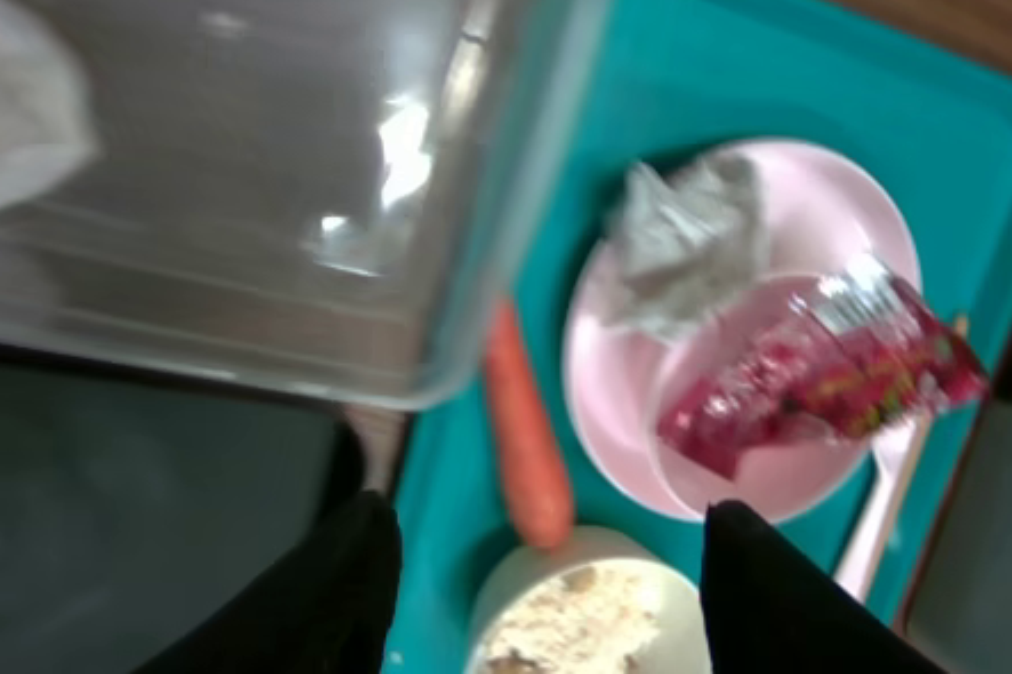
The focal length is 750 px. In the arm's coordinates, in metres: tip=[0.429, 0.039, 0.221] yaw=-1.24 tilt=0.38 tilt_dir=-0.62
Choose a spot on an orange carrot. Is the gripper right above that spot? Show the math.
Orange carrot: pixel (533, 467)
Where the gripper would land: (381, 224)
Error right in the image ≈ 0.058 m
Error up in the image ≈ -0.106 m
Image right, in the arm's axes = (cos(yaw), sin(yaw)) = (cos(-1.24), sin(-1.24)) = (0.325, -0.946)
Image up, in the arm's axes = (-sin(yaw), cos(yaw)) = (0.946, 0.325)
Move = error right × image right + error up × image up = 0.058 × (0.325, -0.946) + (-0.106) × (0.946, 0.325) = (-0.081, -0.089) m
Goal = tip + move = (0.429, 0.039) + (-0.081, -0.089) = (0.348, -0.050) m
Length of the move = √((-0.081)² + (-0.089)²) = 0.120 m
Lined up (within 0.02 m)? 0.120 ≥ 0.02, so no
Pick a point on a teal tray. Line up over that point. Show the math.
Teal tray: pixel (736, 60)
Where the gripper would land: (381, 224)
Error right in the image ≈ 0.159 m
Error up in the image ≈ 0.067 m
Image right, in the arm's axes = (cos(yaw), sin(yaw)) = (cos(-1.24), sin(-1.24)) = (0.325, -0.946)
Image up, in the arm's axes = (-sin(yaw), cos(yaw)) = (0.946, 0.325)
Move = error right × image right + error up × image up = 0.159 × (0.325, -0.946) + 0.067 × (0.946, 0.325) = (0.115, -0.129) m
Goal = tip + move = (0.429, 0.039) + (0.115, -0.129) = (0.544, -0.090) m
Length of the move = √(0.115² + (-0.129)²) = 0.173 m
Lined up to begin with (within 0.02 m)? 0.173 ≥ 0.02, so no
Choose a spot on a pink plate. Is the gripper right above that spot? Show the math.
Pink plate: pixel (832, 213)
Where the gripper would land: (381, 224)
Error right in the image ≈ 0.208 m
Error up in the image ≈ -0.003 m
Image right, in the arm's axes = (cos(yaw), sin(yaw)) = (cos(-1.24), sin(-1.24)) = (0.325, -0.946)
Image up, in the arm's axes = (-sin(yaw), cos(yaw)) = (0.946, 0.325)
Move = error right × image right + error up × image up = 0.208 × (0.325, -0.946) + (-0.003) × (0.946, 0.325) = (0.065, -0.198) m
Goal = tip + move = (0.429, 0.039) + (0.065, -0.198) = (0.494, -0.159) m
Length of the move = √(0.065² + (-0.198)²) = 0.208 m
Lined up (within 0.02 m)? 0.208 ≥ 0.02, so no
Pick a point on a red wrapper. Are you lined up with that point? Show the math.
Red wrapper: pixel (857, 362)
Where the gripper would land: (381, 224)
Error right in the image ≈ 0.196 m
Error up in the image ≈ -0.061 m
Image right, in the arm's axes = (cos(yaw), sin(yaw)) = (cos(-1.24), sin(-1.24)) = (0.325, -0.946)
Image up, in the arm's axes = (-sin(yaw), cos(yaw)) = (0.946, 0.325)
Move = error right × image right + error up × image up = 0.196 × (0.325, -0.946) + (-0.061) × (0.946, 0.325) = (0.006, -0.205) m
Goal = tip + move = (0.429, 0.039) + (0.006, -0.205) = (0.435, -0.166) m
Length of the move = √(0.006² + (-0.205)²) = 0.205 m
Lined up (within 0.02 m)? 0.205 ≥ 0.02, so no
